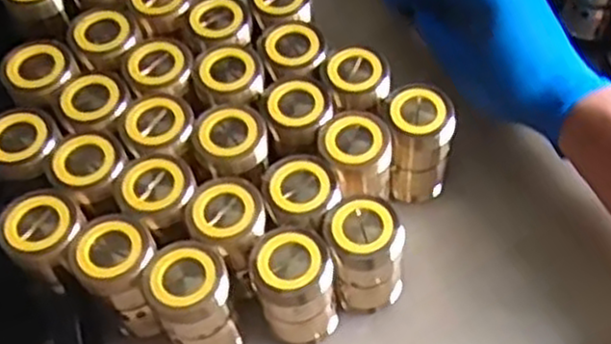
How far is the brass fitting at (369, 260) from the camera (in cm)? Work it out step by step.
Endpoints: (363, 195), (363, 312)
True span: about 6.5 cm
Span in pixels = 312 - 195 = 117 px
Focal length: about 740 px
Depth = focal length * true span / span in pixels = 740 * 6.5 / 117 = 41.1 cm
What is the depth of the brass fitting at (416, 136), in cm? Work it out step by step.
Endpoints: (418, 83), (426, 201)
True span: about 7.2 cm
Span in pixels = sqrt((426 - 418)^2 + (201 - 83)^2) = 118 px
Depth = focal length * true span / span in pixels = 740 * 7.2 / 118 = 45.2 cm
